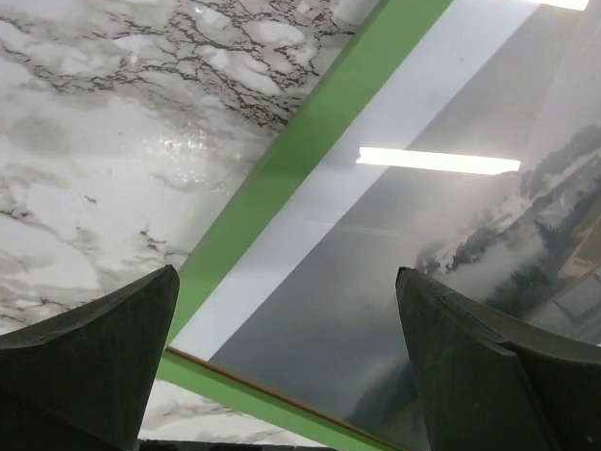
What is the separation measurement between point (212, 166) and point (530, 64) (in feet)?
0.54

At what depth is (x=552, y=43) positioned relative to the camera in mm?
174

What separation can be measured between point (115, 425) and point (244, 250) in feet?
0.42

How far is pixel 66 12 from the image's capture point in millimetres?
166

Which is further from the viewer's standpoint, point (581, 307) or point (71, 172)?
point (581, 307)

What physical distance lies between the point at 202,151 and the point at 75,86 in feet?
0.21

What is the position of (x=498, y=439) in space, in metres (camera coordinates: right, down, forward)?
(0.040, 0.043, 0.074)

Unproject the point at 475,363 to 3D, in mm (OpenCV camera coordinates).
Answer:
(39, 30, 81)

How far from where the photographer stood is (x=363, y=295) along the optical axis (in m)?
0.24

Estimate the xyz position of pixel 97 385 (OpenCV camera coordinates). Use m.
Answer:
(-0.049, 0.038, 0.090)

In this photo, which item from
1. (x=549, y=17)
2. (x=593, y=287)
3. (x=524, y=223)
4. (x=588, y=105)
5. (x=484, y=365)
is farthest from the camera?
(x=593, y=287)

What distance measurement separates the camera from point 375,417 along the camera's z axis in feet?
1.00

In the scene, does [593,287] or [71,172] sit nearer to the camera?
[71,172]

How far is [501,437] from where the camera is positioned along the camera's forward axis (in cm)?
7.3

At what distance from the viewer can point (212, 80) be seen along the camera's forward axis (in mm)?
181

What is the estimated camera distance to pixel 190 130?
0.633 ft

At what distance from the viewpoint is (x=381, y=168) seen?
0.673ft

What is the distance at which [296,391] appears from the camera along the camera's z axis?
0.928 feet

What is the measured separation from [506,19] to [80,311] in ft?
0.67

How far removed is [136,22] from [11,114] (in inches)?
3.18

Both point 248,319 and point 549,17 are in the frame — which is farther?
point 248,319

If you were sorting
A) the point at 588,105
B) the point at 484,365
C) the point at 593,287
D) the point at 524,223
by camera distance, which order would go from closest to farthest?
the point at 484,365
the point at 588,105
the point at 524,223
the point at 593,287

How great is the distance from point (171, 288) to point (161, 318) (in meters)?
0.01
